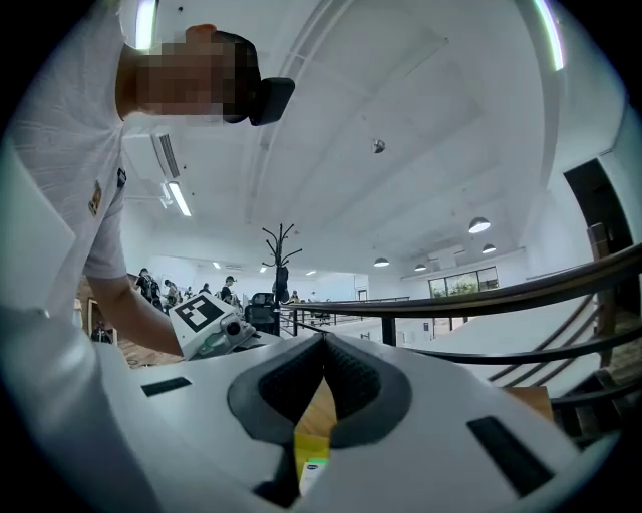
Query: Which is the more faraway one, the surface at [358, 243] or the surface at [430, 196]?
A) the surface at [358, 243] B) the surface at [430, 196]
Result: A
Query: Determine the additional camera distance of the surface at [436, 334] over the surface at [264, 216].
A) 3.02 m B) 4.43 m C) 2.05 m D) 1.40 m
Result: C
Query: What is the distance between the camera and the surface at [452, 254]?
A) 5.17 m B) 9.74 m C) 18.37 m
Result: A
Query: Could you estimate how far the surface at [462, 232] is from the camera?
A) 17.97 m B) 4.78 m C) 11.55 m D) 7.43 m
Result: B
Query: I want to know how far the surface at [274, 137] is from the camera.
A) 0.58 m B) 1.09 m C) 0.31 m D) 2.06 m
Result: D
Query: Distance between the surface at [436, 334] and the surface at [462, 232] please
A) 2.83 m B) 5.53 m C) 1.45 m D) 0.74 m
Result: B
